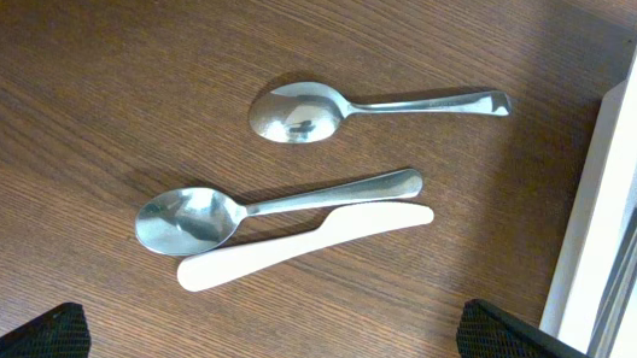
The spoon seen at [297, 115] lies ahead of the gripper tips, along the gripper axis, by 18.8 centimetres.
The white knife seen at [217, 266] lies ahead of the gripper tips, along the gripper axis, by 13.2 centimetres.
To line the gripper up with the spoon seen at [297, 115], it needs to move 1.4 centimetres right.
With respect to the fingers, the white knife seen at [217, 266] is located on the left.
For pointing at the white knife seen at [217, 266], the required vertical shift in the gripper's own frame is down.
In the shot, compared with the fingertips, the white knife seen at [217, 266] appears higher.
